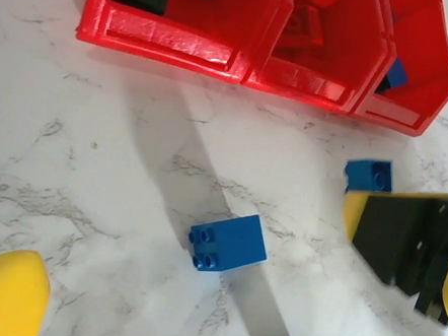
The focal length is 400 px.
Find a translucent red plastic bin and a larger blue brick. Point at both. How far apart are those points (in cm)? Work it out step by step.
Translucent red plastic bin: at (368, 0), depth ~ 35.7 cm
Larger blue brick: at (228, 244), depth ~ 25.9 cm
Difference in the image plane ~ 23.2 cm
Depth difference = 35.7 - 25.9 = 9.8 cm
Distance = sqrt(difference in the image plane**2 + depth difference**2) = sqrt(23.2**2 + 9.8**2) = 25.2 cm
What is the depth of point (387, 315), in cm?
38.0
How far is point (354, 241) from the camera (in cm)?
25.3
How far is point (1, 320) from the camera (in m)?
0.08
